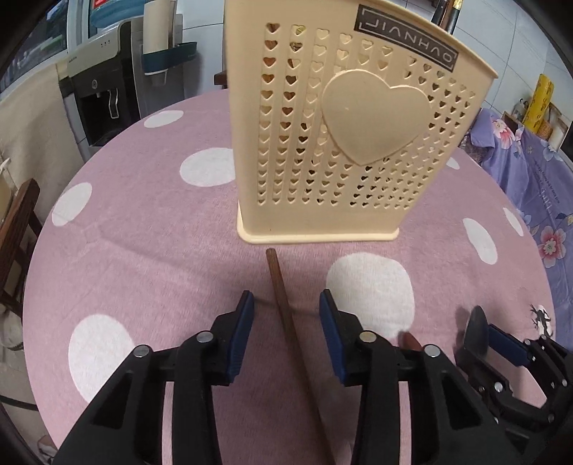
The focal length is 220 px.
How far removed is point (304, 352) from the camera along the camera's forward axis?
11.2cm

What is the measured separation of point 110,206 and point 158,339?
14.3cm

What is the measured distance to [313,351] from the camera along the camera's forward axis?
0.371 feet

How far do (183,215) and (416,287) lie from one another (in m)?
0.19

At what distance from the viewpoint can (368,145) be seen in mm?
94

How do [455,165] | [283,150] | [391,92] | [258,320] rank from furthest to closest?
[455,165] > [258,320] > [283,150] > [391,92]

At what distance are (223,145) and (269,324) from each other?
202 mm

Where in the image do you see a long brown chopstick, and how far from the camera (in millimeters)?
[283, 308], 125 millimeters

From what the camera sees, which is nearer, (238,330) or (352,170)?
(238,330)

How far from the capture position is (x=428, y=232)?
0.18 metres

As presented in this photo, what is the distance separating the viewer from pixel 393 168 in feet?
0.36

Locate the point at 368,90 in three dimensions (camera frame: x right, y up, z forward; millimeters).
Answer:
(33, 61, 70)

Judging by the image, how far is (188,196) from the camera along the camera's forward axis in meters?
0.17

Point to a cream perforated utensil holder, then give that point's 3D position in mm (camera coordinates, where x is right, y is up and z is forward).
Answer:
(343, 136), at (26, 47, 90)

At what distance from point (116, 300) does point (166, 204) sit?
0.298 ft

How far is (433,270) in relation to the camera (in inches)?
6.06

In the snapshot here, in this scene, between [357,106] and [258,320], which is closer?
[357,106]

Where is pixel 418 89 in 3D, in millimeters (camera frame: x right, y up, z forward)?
(58, 67, 67)

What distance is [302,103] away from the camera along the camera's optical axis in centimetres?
7.6
